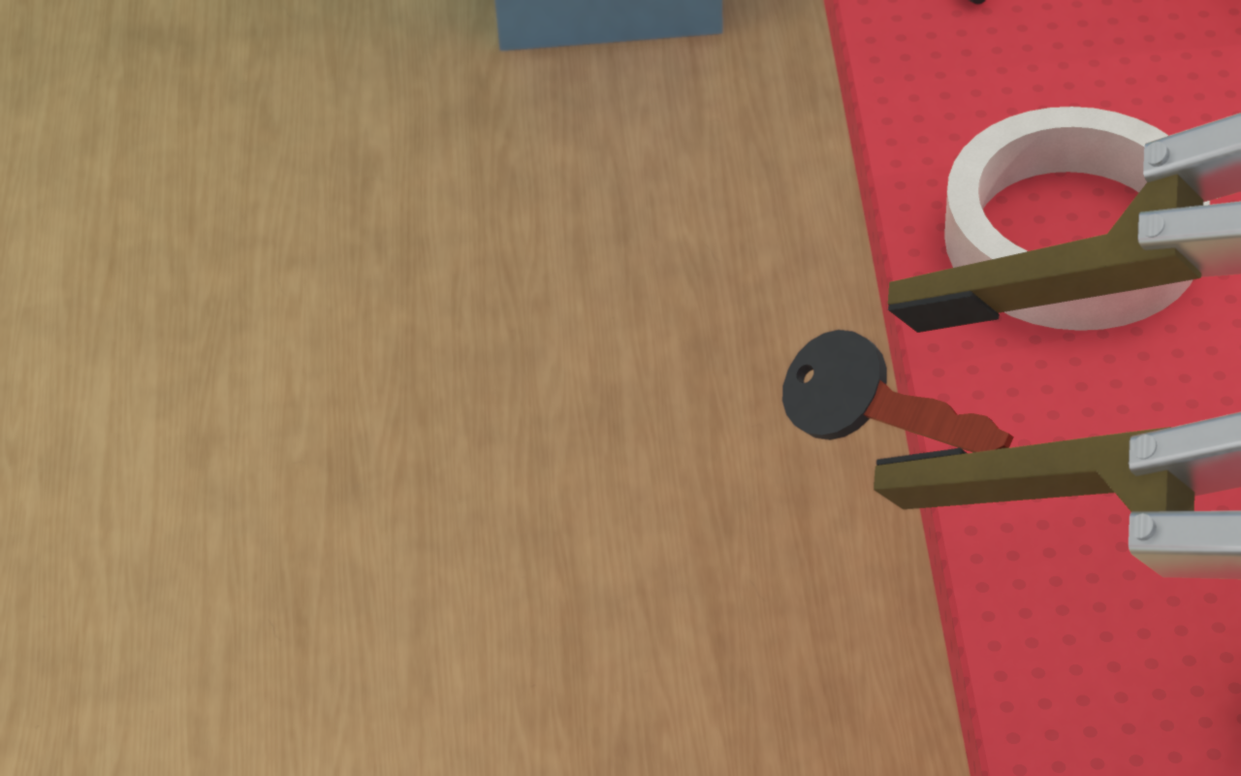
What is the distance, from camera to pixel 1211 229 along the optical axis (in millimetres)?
495

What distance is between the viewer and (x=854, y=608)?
6.774ft

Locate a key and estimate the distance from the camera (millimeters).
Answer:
(866, 396), 536 millimeters

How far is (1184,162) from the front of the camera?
506mm

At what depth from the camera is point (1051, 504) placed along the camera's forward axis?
3.192 ft

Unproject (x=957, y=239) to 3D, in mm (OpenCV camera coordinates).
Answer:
(128, -57, 1042)

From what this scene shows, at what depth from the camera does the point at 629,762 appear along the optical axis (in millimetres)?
1978

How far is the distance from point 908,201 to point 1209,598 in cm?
22.2

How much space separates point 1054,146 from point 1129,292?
0.287 feet

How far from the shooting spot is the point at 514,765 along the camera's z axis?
1.981m

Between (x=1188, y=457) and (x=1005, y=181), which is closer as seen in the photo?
(x=1188, y=457)

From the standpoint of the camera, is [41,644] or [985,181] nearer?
[985,181]

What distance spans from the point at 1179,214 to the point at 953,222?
54.3cm

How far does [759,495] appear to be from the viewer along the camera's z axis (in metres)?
2.145

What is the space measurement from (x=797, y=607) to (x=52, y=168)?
825 millimetres

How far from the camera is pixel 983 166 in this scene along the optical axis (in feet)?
3.473

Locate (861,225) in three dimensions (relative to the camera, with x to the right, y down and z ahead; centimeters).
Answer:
(20.7, -13.9, 234.6)
